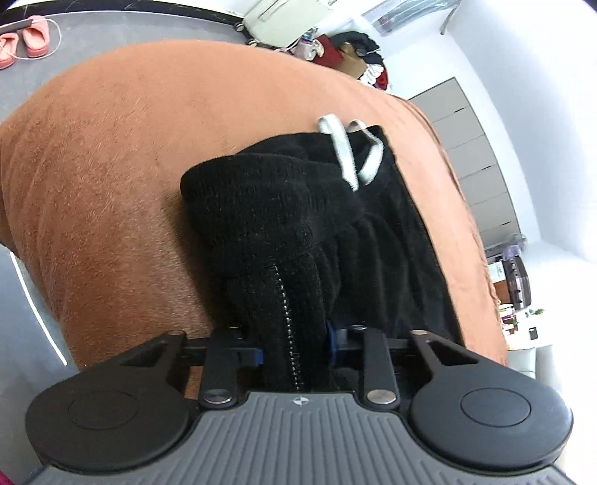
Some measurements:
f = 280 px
- Give me the range from the camera to the spot at (450, 59).
A. 2.74 metres B. 5.83 metres
- A. 2.74 metres
- Estimate the camera's range to the spot at (517, 109).
A. 1.29 metres B. 2.40 metres C. 0.70 metres
- B. 2.40 metres
- What depth does the camera see the spot at (494, 157) at?
A. 3.05 metres B. 6.57 metres C. 0.66 metres D. 1.41 metres
- A. 3.05 metres
- Please determine how far apart the spot at (116, 298) and the spot at (505, 218) are.
A. 4.45 metres B. 2.40 metres C. 8.26 metres D. 1.29 metres
- A. 4.45 metres
- Is it the case that the spot at (450, 95) lies farther from the camera than the spot at (169, 257)?
A. No B. Yes
- B. Yes
- What's the as-the-crow-flies distance from the spot at (494, 157) to the spot at (517, 109)?
A. 0.41 metres B. 3.35 metres C. 0.82 metres D. 1.66 metres
- C. 0.82 metres
